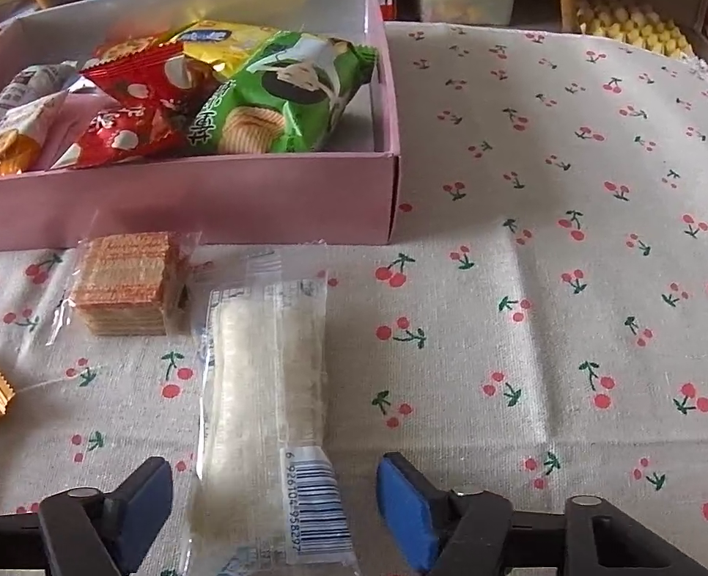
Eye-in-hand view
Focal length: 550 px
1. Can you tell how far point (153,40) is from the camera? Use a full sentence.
The camera sees point (153,40) at a depth of 314 mm.
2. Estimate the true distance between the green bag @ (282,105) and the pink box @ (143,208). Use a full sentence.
Going straight from the green bag @ (282,105) to the pink box @ (143,208) covers 69 mm.
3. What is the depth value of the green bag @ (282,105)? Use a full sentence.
The camera sees the green bag @ (282,105) at a depth of 212 mm.
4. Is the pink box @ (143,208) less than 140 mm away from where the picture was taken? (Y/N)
N
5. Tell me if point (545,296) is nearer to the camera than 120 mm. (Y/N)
N
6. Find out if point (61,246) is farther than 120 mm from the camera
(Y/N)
Y
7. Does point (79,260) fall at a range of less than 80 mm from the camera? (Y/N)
N
